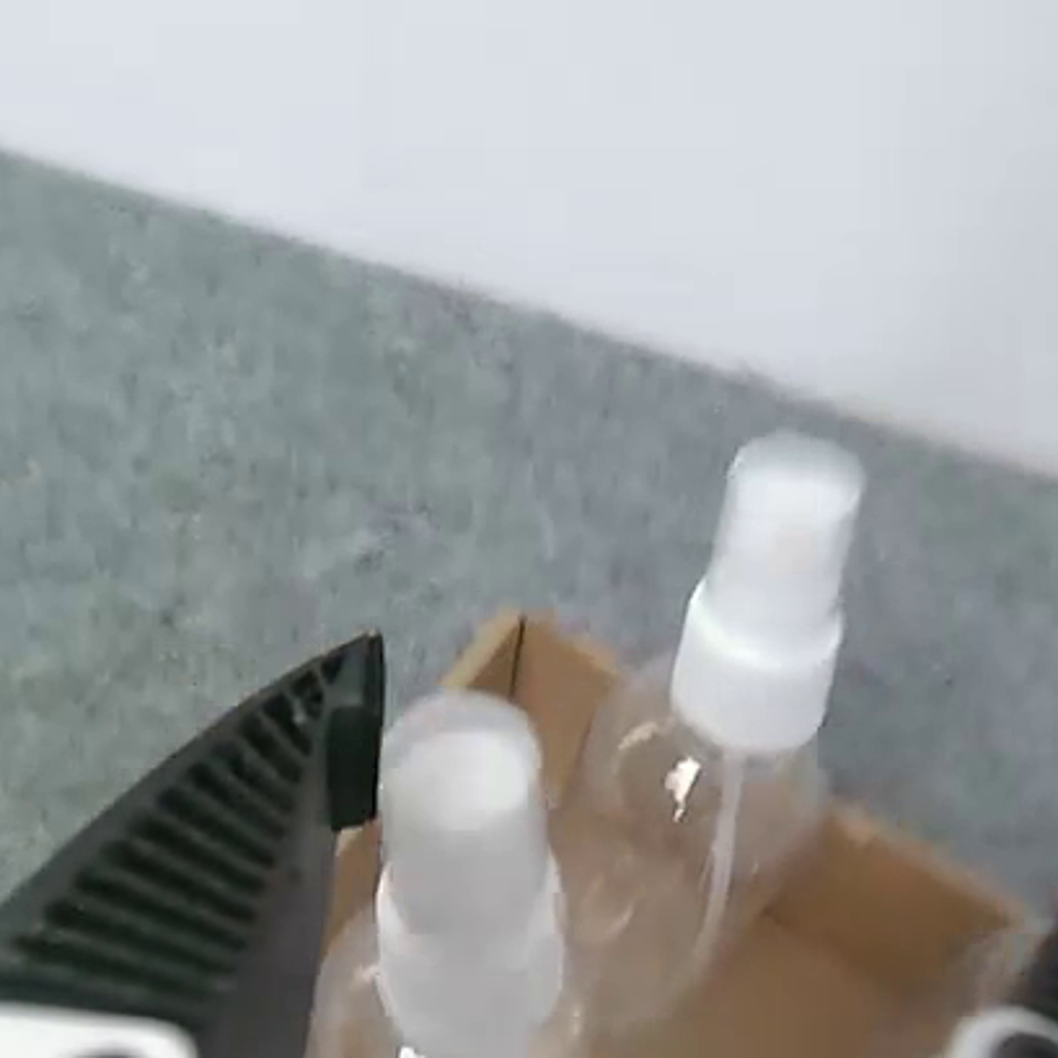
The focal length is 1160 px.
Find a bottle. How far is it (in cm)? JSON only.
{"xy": [697, 800], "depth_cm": 19.7}
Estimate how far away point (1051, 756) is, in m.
0.317
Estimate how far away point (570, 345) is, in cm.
39.6
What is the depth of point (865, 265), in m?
0.357
